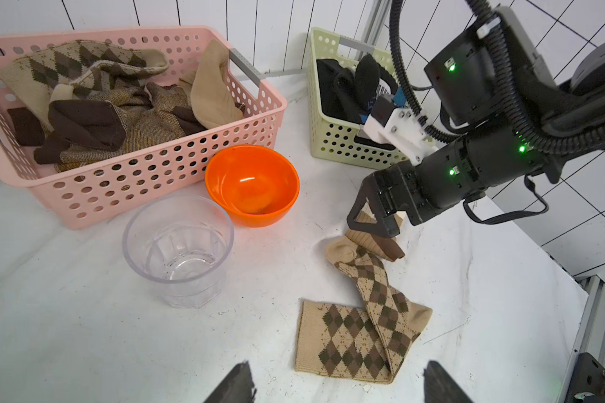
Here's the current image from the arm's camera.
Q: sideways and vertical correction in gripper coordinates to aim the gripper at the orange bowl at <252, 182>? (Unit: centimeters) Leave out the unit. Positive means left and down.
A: (10, 3)
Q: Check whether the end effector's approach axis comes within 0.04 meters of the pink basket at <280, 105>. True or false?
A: False.
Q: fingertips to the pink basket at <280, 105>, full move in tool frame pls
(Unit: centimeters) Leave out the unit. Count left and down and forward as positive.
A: (6, -6, 33)
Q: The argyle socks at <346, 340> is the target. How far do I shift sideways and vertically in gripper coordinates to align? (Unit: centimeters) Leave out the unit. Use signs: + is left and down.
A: (-2, 16)
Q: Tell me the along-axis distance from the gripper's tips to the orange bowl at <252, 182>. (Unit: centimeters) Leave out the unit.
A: 29
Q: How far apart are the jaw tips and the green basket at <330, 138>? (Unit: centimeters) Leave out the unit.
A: 37
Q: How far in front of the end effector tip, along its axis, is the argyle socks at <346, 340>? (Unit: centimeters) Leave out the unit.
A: 15
